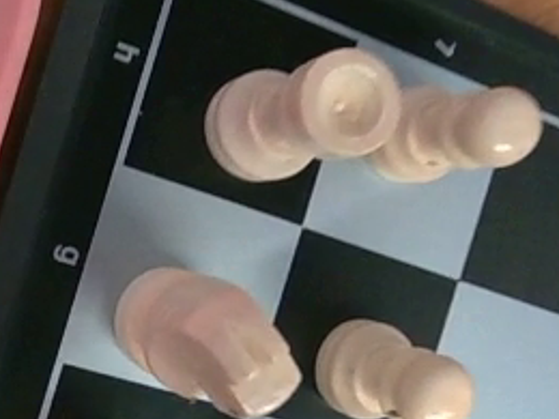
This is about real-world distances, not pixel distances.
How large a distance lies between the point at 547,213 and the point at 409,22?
0.043 metres

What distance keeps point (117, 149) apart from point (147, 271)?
0.019m

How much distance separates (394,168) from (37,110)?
0.057 m

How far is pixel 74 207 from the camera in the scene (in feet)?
0.410

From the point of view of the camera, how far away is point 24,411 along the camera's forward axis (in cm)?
12.2

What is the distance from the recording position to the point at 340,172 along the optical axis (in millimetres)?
143

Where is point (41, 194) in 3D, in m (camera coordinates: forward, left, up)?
(0.123, 0.035, 0.002)

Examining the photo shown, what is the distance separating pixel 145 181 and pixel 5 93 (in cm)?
2.5

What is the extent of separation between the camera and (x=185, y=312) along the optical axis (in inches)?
4.07

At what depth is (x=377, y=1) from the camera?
0.479 ft

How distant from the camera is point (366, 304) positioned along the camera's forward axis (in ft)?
0.477

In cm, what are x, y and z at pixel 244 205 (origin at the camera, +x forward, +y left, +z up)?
(13.6, 0.6, 0.1)

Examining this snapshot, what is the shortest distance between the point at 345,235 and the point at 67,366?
51 mm

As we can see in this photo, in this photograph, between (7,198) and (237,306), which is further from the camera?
(7,198)

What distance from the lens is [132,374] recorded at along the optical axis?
0.129 metres

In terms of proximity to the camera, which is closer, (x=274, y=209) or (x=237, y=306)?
(x=237, y=306)

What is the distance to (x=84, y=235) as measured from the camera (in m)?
0.126

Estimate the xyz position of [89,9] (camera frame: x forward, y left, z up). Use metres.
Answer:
(0.126, 0.028, 0.030)

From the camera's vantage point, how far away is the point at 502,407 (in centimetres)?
15.7

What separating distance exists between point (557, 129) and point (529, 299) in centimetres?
3.0
